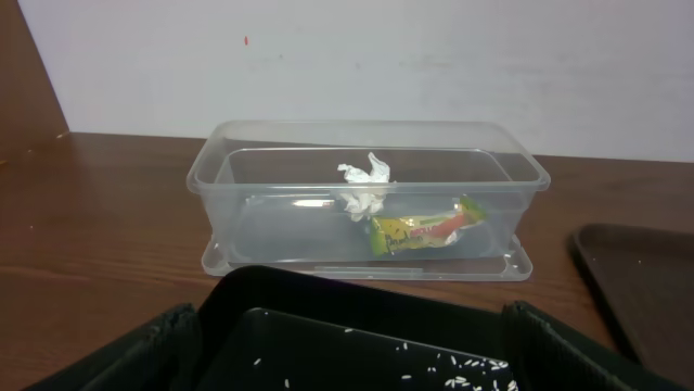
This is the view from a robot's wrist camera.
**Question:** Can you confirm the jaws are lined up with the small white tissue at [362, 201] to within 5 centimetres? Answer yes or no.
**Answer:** No

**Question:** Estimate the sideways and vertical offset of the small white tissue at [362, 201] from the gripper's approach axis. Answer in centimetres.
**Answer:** right: 1.2, then down: 6.9

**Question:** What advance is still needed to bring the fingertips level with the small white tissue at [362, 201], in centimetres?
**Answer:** 20.8

